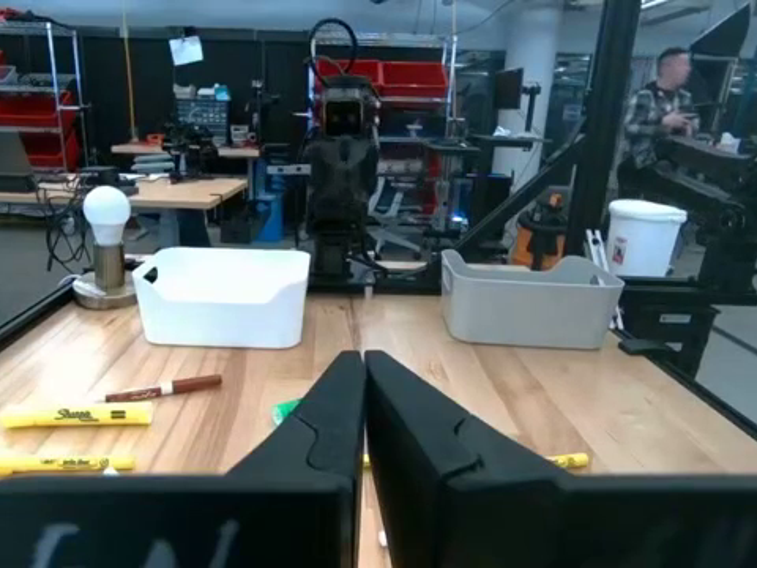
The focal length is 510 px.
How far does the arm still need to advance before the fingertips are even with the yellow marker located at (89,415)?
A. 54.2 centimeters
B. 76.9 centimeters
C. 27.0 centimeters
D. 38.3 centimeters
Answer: C
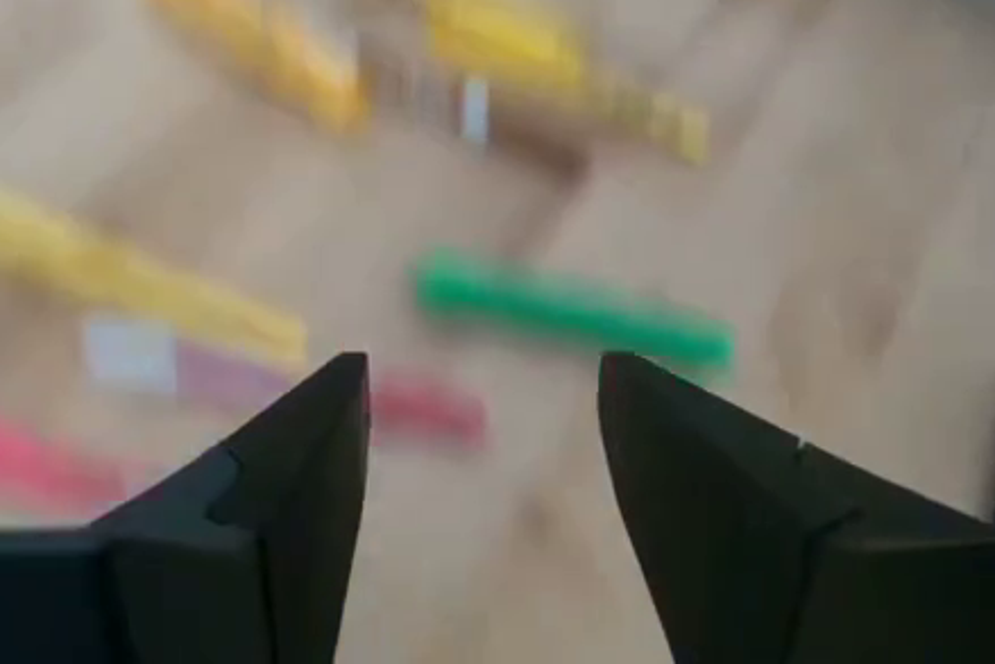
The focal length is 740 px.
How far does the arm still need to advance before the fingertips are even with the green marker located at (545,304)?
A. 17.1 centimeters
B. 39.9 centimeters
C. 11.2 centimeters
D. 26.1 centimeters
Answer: A
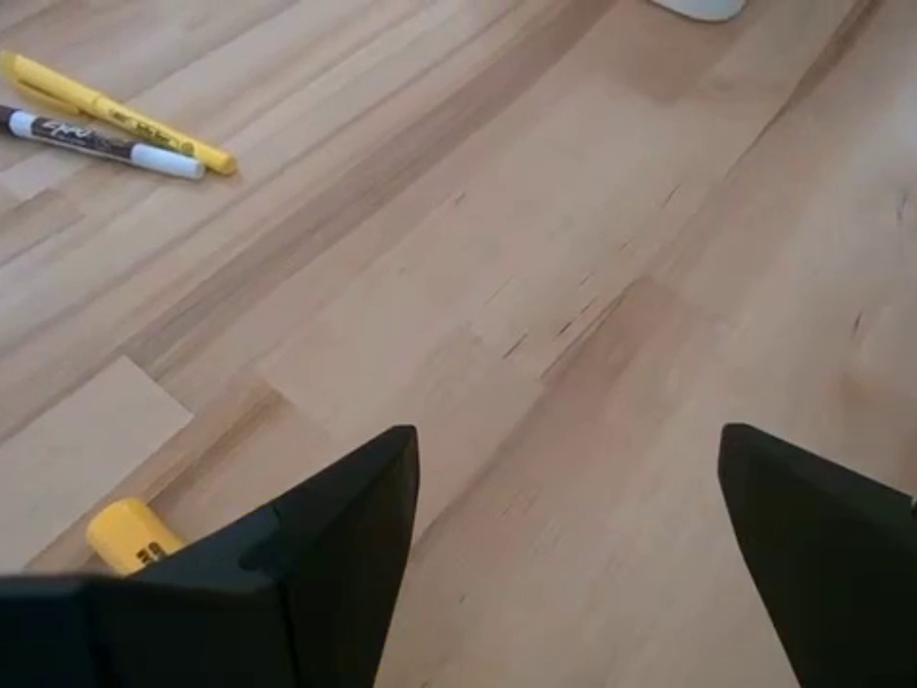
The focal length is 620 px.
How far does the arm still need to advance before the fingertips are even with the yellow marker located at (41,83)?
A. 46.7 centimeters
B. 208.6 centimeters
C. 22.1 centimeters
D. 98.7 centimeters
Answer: C
